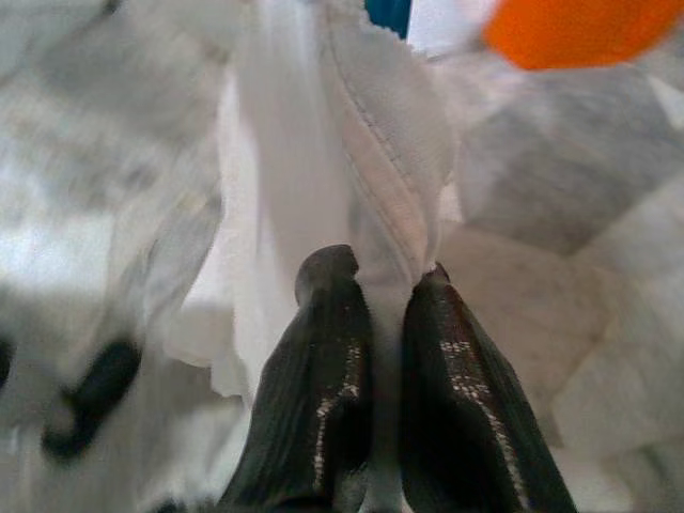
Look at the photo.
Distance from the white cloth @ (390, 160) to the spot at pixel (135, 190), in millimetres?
832

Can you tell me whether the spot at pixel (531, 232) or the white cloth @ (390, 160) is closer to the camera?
white cloth @ (390, 160)

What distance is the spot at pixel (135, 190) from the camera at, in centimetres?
80.1

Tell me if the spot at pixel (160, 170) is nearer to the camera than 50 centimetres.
Nope.

